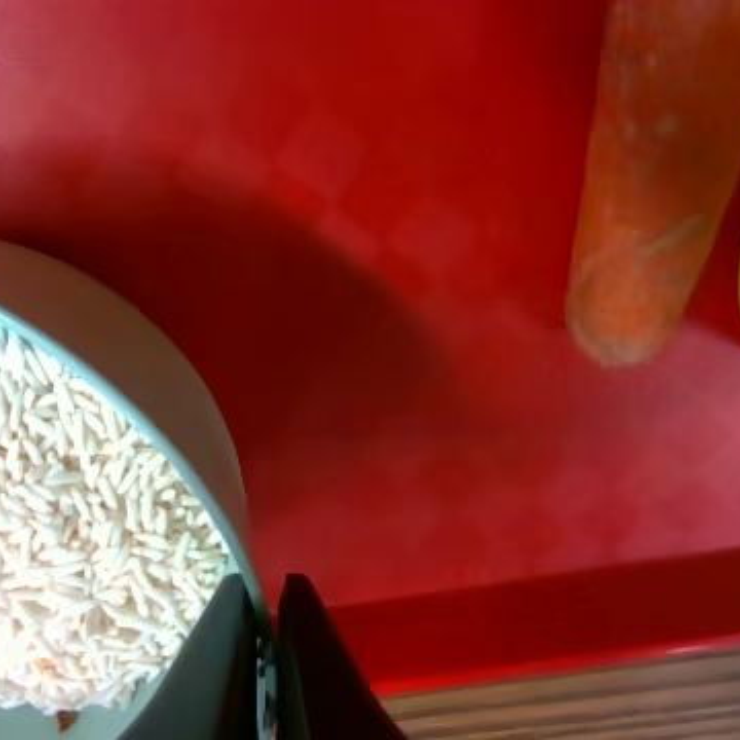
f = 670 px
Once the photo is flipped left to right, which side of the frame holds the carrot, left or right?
Left

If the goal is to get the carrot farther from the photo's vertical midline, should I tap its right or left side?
Left

